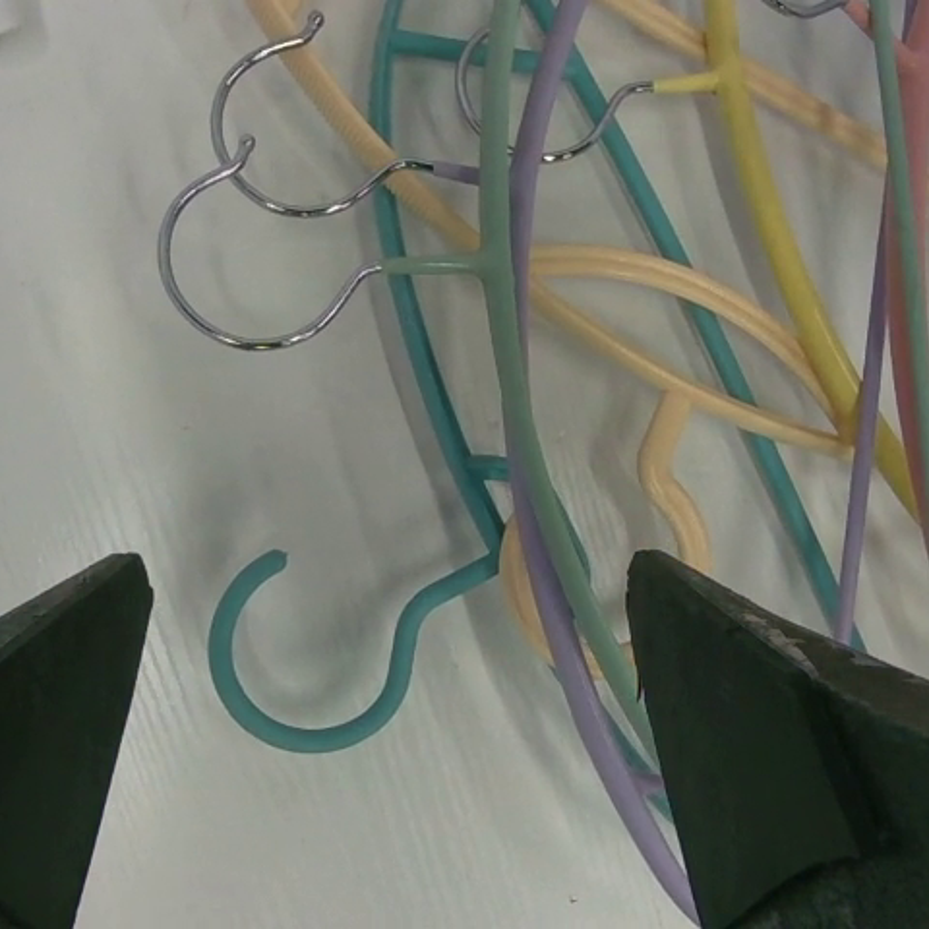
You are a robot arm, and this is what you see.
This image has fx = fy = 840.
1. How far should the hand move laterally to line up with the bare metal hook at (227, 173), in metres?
left: 0.048
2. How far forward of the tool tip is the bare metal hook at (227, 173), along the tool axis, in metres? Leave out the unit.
0.146
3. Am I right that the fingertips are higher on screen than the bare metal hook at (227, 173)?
no
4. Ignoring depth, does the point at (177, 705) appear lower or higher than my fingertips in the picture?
lower
